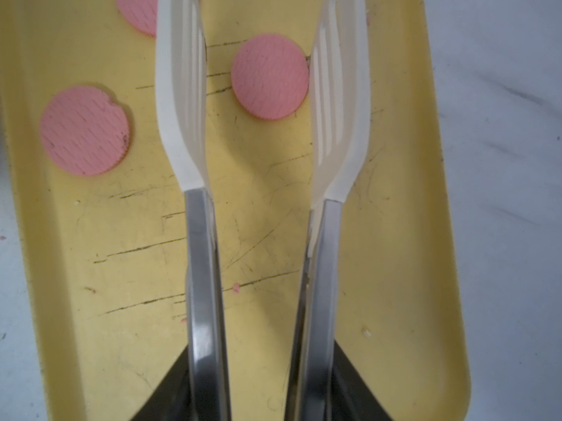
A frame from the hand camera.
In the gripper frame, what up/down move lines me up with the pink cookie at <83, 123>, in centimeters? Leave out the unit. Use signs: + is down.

-7.2

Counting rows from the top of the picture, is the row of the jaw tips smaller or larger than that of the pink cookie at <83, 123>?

larger

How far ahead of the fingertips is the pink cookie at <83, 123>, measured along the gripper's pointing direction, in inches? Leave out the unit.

2.4

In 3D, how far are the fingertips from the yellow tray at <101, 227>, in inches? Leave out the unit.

3.8

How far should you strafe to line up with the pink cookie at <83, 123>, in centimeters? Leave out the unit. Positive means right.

-9.0

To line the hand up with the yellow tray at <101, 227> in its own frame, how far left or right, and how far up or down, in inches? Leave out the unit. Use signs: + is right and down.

(-3.3, -1.0)

